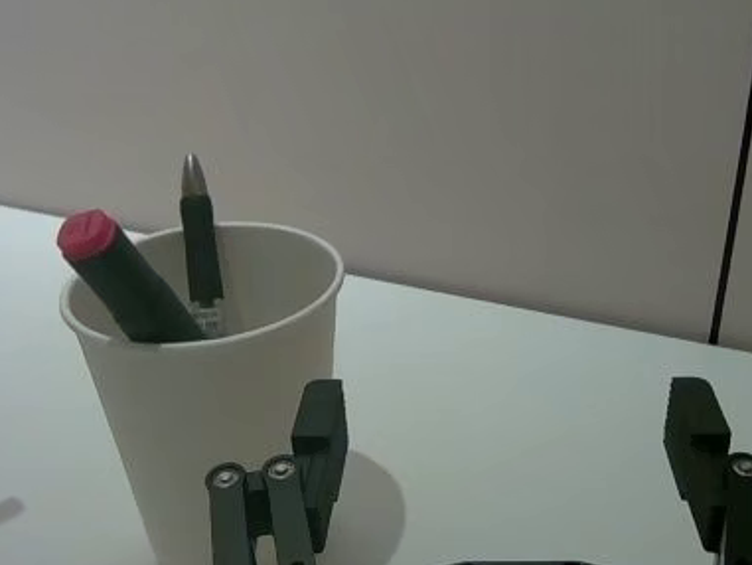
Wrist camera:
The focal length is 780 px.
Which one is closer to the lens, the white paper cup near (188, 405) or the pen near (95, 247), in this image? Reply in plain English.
In this photo, of the white paper cup near (188, 405) and the pen near (95, 247), the one closer to the camera is the pen.

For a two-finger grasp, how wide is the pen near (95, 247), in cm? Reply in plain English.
The physical width of the pen near (95, 247) comes out to 1.5 cm.

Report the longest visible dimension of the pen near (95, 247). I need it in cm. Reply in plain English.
At full length, the pen near (95, 247) measures close to 4.5 cm.

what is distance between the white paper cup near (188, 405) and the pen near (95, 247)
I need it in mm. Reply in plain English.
The white paper cup near (188, 405) and the pen near (95, 247) are 57 mm apart.

